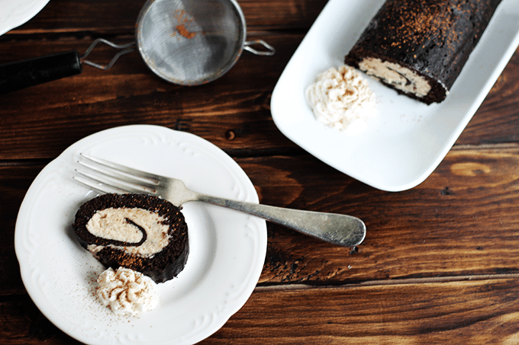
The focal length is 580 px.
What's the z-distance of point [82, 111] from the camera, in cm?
41.6 centimetres

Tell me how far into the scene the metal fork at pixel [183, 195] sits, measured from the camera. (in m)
0.379 metres

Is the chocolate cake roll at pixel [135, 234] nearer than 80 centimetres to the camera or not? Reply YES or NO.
YES

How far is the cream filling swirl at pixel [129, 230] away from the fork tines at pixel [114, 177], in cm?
3.7 centimetres

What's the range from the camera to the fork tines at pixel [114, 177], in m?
0.378 metres

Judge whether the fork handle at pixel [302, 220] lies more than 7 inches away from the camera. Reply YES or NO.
YES

